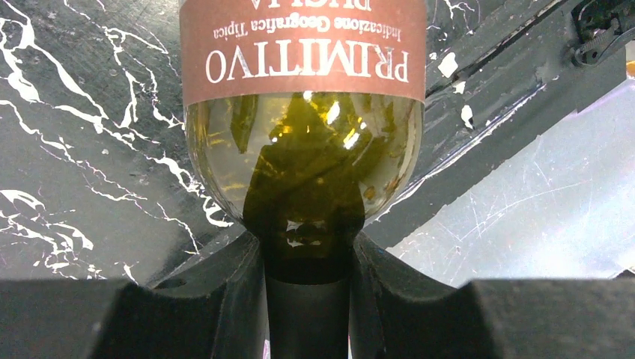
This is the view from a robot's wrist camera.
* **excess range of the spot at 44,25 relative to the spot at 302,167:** 0.124m.
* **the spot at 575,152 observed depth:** 0.393m.
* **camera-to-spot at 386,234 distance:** 0.369m.
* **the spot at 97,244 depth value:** 0.287m.
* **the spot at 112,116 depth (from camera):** 0.244m.
